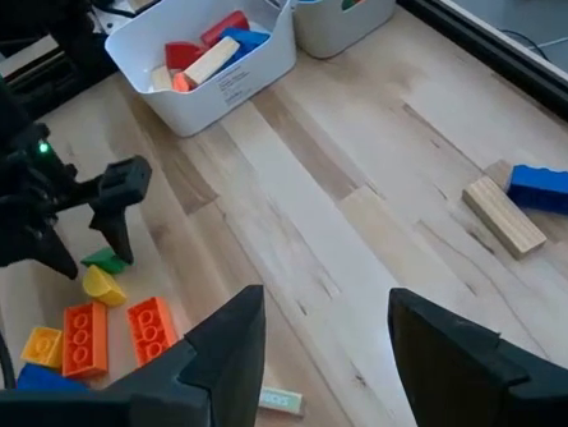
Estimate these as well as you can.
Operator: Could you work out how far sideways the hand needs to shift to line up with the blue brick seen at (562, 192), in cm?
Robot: 20.8 cm to the right.
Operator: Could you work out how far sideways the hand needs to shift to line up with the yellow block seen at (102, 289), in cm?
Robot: 18.5 cm to the left.
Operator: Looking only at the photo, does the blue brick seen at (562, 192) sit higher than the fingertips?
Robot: Yes.
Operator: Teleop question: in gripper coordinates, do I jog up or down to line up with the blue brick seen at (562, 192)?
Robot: Down.
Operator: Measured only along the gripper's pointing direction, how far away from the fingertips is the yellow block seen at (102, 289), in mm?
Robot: Approx. 246 mm.
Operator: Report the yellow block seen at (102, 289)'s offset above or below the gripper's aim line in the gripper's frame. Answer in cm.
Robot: 12.9 cm down.
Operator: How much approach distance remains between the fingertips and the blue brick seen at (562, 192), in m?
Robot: Approx. 0.225 m.
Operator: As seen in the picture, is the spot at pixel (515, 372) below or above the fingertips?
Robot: Below.
